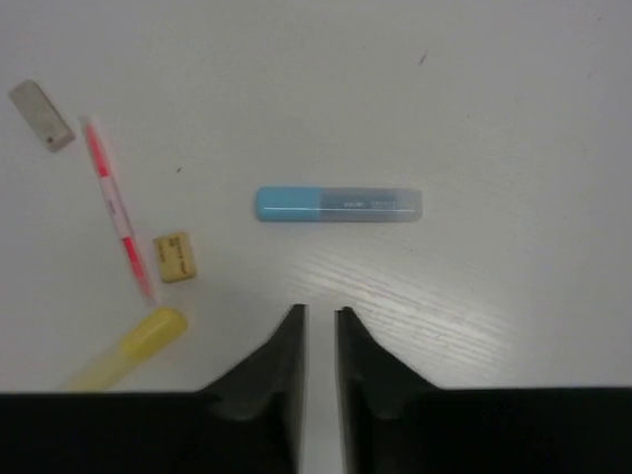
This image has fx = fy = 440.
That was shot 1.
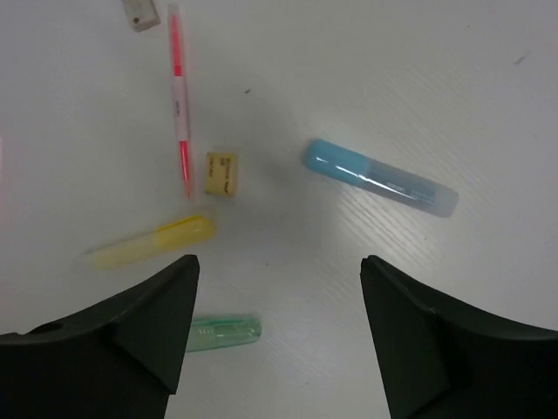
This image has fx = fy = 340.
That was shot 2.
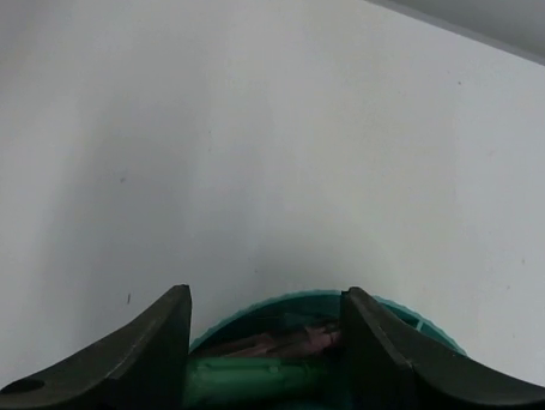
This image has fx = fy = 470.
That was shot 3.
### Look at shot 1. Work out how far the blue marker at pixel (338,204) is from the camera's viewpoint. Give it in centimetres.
The camera is 31.1 cm from the blue marker at pixel (338,204).

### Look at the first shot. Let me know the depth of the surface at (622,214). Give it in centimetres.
It's about 31.5 cm away.

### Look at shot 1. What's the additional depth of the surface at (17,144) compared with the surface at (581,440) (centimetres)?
I'd say 31.0 cm.

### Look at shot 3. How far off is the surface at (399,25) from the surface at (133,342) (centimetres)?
roughly 31.7 cm

